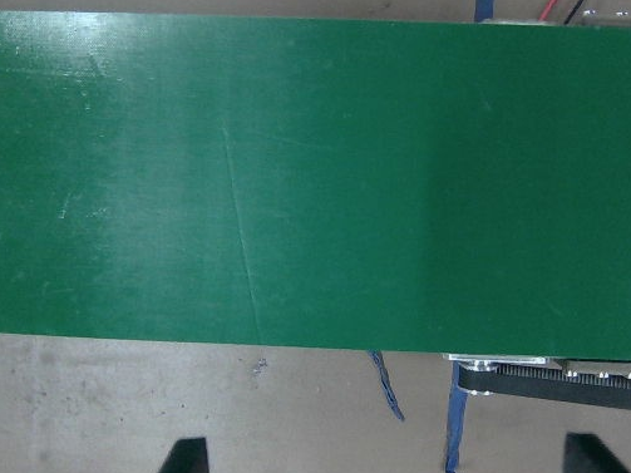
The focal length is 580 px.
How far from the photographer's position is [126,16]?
10.69 inches

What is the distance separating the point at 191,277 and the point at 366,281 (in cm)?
8.2

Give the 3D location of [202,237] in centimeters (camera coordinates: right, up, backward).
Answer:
(-5.3, -0.1, -27.6)

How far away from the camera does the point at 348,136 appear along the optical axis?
269 mm

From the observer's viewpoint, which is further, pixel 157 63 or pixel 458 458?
pixel 458 458

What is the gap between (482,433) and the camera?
340 millimetres

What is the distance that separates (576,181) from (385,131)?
9.0cm

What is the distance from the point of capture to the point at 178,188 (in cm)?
27.6

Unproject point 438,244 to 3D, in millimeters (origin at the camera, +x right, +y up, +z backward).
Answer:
(57, -3, -268)

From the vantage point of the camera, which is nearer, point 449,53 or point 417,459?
point 449,53

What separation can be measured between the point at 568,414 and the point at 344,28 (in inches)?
9.89

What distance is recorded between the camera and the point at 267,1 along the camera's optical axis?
1.105ft

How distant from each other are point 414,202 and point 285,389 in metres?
0.147

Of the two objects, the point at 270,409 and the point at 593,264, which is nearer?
the point at 593,264

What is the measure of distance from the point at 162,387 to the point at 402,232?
0.591ft

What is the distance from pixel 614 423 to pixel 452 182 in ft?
0.617

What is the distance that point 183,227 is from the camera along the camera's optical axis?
27.7cm

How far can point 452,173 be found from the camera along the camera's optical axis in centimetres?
26.7

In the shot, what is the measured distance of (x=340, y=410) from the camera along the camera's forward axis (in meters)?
0.345

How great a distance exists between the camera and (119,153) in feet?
0.909

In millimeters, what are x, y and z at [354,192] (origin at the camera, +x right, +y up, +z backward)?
(18, 20, -270)
